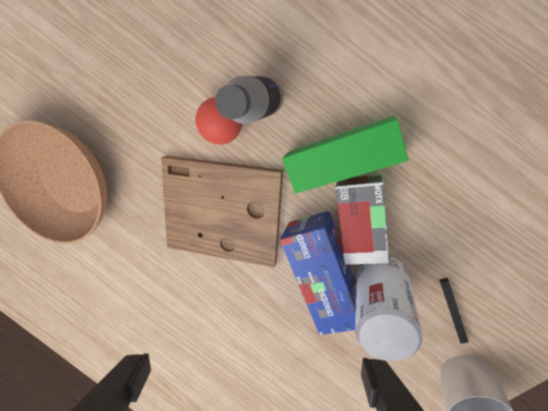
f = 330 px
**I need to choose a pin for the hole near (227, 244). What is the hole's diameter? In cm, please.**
2 centimeters

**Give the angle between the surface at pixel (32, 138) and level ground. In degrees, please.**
46°

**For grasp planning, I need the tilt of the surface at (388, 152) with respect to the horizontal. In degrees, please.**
0°

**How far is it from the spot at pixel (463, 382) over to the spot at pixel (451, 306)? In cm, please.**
9 centimeters

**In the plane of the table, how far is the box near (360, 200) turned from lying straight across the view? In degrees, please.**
80°

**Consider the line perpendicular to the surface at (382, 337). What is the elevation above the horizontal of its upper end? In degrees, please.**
90°

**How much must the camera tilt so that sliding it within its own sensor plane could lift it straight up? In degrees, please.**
65°

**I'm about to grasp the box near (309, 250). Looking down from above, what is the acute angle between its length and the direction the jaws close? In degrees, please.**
67°

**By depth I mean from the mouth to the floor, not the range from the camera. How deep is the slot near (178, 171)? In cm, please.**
1 centimeter

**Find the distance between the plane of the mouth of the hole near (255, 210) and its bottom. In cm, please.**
1 centimeter

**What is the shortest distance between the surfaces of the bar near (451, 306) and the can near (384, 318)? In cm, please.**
4 centimeters

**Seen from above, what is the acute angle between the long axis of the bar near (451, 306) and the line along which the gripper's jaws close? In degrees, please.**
66°

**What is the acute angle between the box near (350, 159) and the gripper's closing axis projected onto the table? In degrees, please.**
21°

